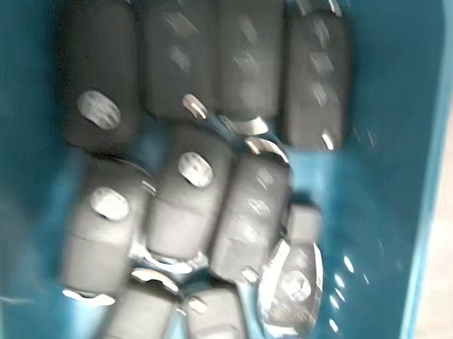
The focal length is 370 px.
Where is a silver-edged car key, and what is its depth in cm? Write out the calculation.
Position in the image: (194, 175)
Opposite edges: (172, 258), (206, 131)
Span in the image = sqrt((206 - 172)**2 + (258 - 131)**2) = 131 px
Physical span ~ 5.8 cm
Depth = focal length * physical span / span in the image = 370 * 5.8 / 131 = 16.4 cm
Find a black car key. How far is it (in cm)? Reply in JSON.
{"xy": [216, 327], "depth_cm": 17.9}
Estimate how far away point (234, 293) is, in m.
0.181
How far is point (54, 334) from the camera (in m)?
0.172
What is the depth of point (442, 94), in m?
0.132
